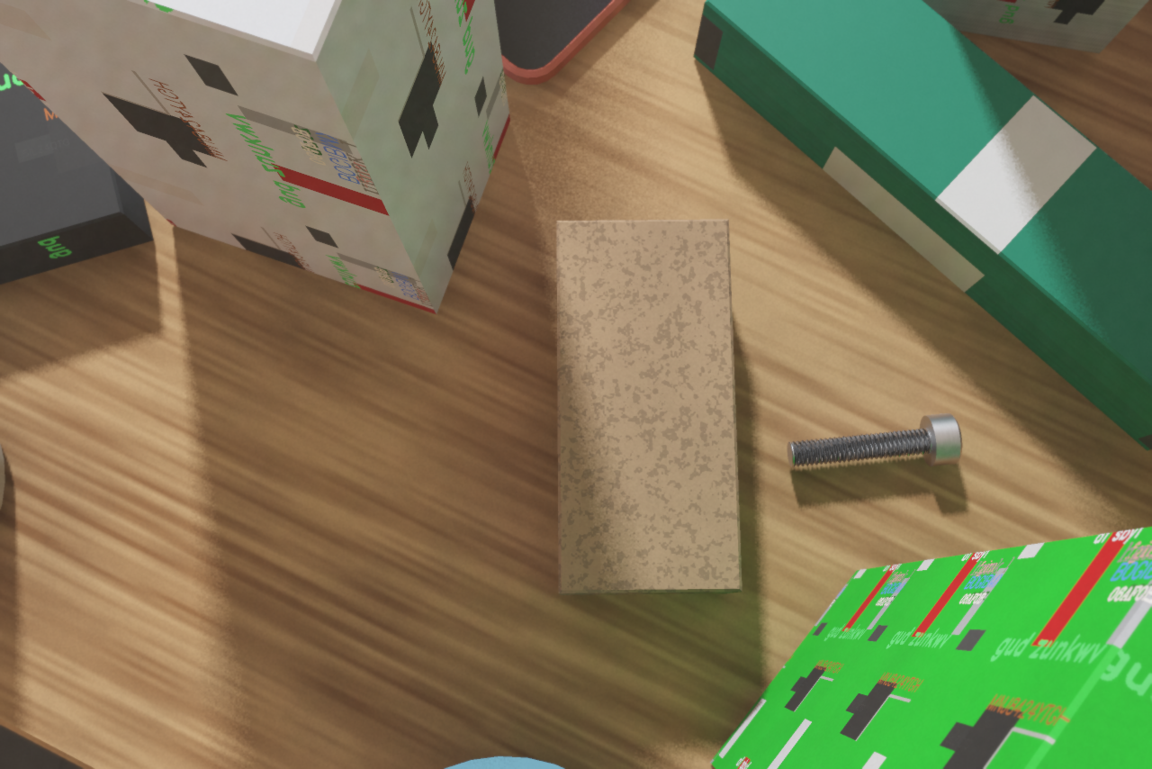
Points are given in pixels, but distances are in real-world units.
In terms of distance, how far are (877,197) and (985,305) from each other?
47mm

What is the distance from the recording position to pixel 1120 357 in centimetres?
31.9

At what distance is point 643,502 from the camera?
1.022ft

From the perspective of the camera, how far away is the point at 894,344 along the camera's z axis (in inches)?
14.01

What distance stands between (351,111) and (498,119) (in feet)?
0.447

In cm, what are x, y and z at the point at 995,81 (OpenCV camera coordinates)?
(12.2, -8.8, 33.4)

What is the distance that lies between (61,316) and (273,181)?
12.5 cm

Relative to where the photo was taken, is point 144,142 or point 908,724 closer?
point 908,724

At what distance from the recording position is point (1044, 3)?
1.154 feet

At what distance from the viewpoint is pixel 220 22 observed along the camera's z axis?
193 mm

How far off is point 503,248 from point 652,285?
0.061 m

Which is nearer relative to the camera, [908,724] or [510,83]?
[908,724]

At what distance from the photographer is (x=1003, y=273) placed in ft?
1.085

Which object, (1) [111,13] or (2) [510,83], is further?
(2) [510,83]

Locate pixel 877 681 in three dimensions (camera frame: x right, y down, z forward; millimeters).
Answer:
(62, 61, 236)

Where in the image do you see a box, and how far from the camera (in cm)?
(646, 409), 31.7 cm

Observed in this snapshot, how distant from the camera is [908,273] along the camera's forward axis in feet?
1.182

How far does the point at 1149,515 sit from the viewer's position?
1.134 ft
